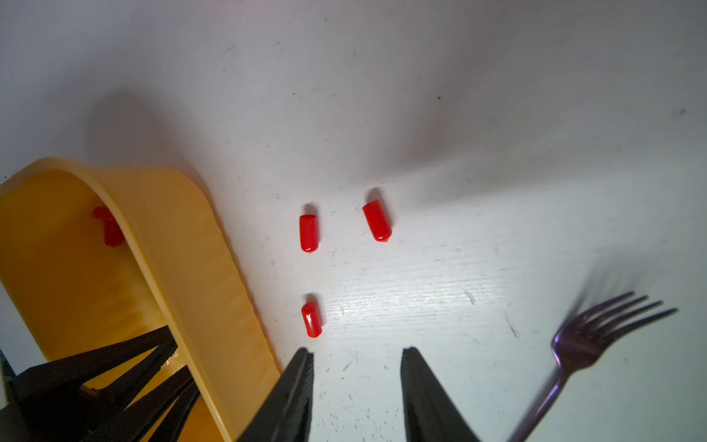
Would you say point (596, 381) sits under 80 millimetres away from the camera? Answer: No
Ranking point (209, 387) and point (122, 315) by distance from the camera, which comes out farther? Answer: Point (122, 315)
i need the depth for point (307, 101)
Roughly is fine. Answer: About 150 millimetres
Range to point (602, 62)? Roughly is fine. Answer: About 109 millimetres
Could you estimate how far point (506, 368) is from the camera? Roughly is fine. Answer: About 157 millimetres
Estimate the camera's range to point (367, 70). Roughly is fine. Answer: About 137 millimetres
